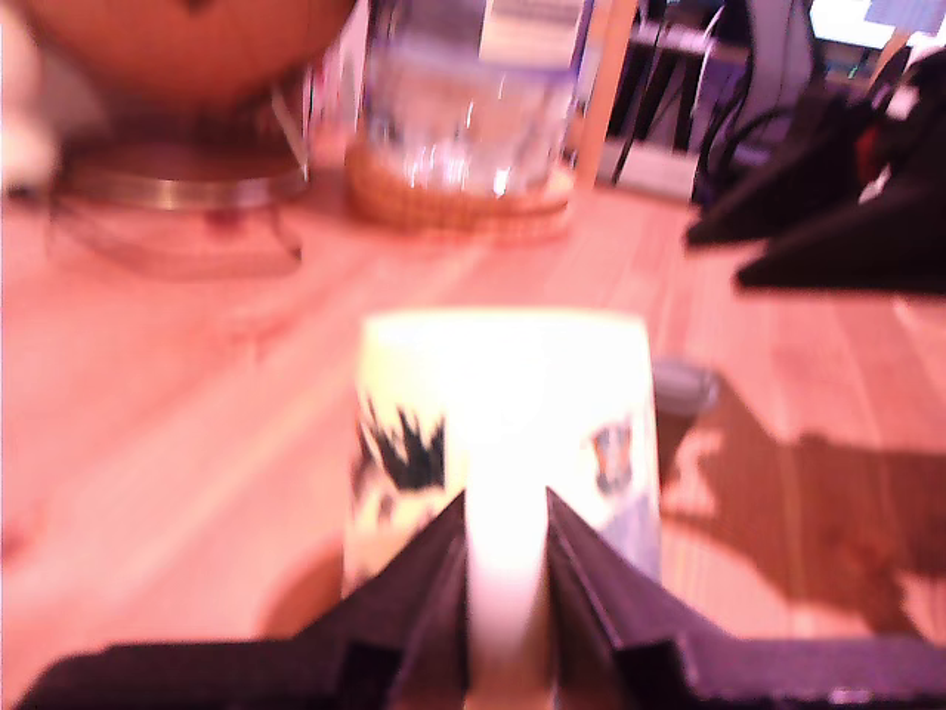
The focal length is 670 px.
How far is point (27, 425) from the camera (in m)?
0.243
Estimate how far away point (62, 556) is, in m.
0.198
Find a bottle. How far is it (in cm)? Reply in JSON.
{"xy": [470, 80], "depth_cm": 43.6}
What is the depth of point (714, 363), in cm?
37.3
